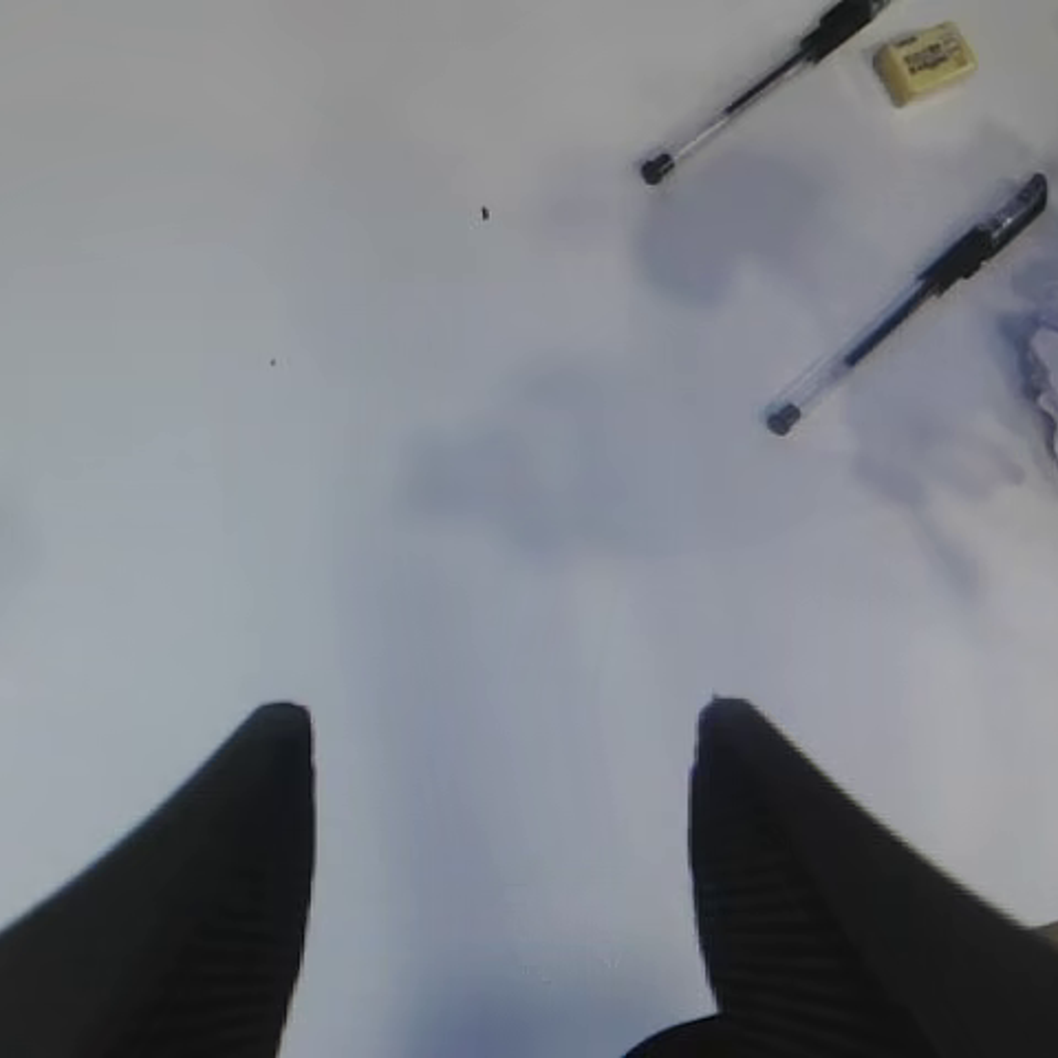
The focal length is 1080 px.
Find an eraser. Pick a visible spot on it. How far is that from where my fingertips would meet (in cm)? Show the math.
Where the fingertips would meet: pixel (506, 778), depth ≈ 12.0 cm
Eraser: pixel (929, 62), depth ≈ 40.6 cm
Ahead = object depth − fingertip depth = 40.6 − 12.0 = 28.6 cm
Right of the fingertips ≈ 16.2 cm
Down from the fingertips ≈ -19.2 cm
Total distance = √(ahead² + right² + down²) = √(28.6² + 16.2² + (-19.2)²) = 38.1 cm
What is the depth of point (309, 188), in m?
0.357
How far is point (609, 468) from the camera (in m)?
0.360
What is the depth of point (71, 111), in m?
0.346
